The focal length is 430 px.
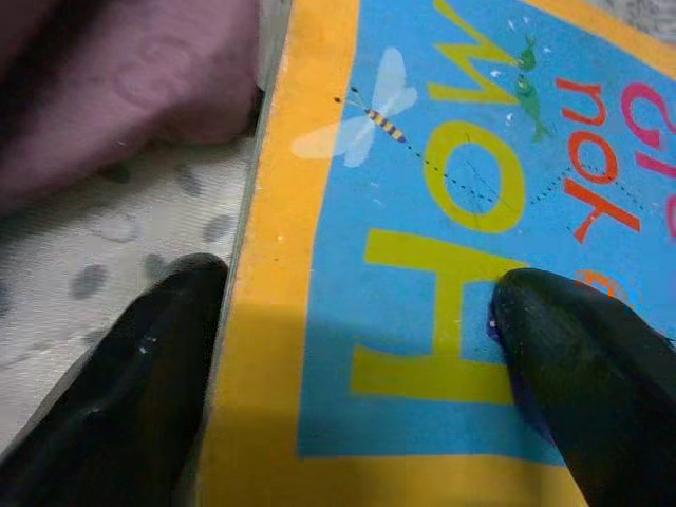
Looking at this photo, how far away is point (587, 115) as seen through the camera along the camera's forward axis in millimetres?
131

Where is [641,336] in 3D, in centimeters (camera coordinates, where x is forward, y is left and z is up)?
(6.6, -4.6, -1.3)

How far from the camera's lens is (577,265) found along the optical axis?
11.6 centimetres

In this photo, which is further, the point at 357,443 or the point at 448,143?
the point at 448,143

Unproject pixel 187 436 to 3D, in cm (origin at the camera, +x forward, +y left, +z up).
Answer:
(7.6, 2.8, -3.3)

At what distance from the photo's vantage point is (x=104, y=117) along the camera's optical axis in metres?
0.077

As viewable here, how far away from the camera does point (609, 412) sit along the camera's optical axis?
66 mm

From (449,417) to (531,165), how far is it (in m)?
0.074

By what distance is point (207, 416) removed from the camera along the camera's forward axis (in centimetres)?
7.6

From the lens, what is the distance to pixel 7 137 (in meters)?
0.073

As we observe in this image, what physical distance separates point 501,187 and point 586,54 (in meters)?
0.060

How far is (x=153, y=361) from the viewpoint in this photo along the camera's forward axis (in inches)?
2.59

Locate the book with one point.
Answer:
(465, 212)

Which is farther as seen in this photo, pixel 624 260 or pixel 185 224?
pixel 624 260

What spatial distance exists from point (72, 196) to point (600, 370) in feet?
0.347

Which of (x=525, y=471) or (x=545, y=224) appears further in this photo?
(x=545, y=224)

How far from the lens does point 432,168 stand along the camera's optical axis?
0.350ft

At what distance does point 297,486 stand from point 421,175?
0.073 metres
